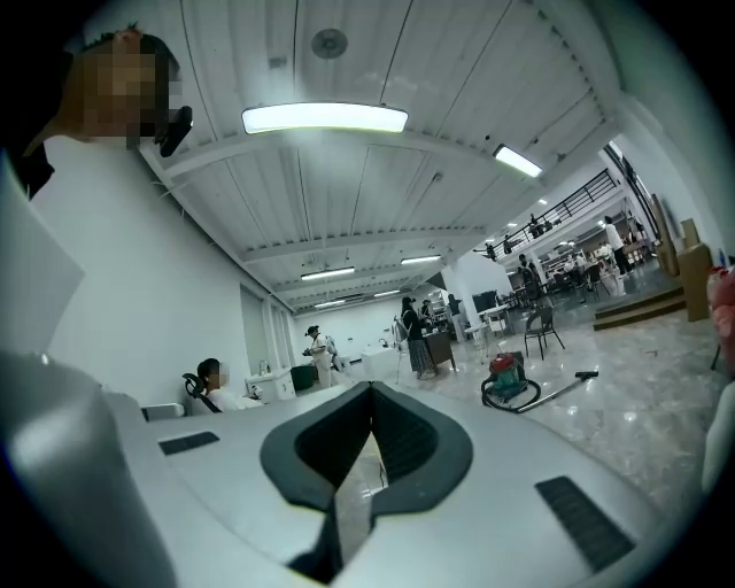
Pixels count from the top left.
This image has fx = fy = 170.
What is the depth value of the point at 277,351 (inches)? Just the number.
157.5
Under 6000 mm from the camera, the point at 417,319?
yep
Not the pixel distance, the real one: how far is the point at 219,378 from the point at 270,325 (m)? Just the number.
3.161
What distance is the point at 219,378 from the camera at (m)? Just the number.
1.117
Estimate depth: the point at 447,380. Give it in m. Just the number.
2.571
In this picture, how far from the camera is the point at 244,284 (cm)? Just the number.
295.3
